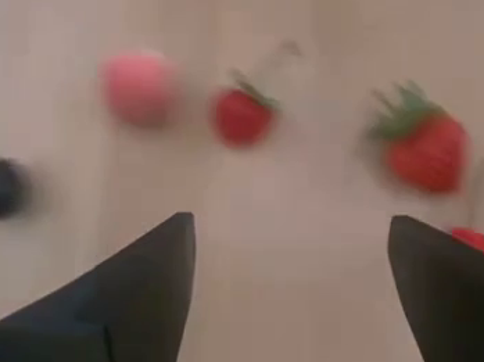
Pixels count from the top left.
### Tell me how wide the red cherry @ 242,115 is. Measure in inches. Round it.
1 in, roughly.

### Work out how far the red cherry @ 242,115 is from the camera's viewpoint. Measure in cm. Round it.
Approximately 19 cm.

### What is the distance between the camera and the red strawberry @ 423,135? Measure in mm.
178 mm or so.

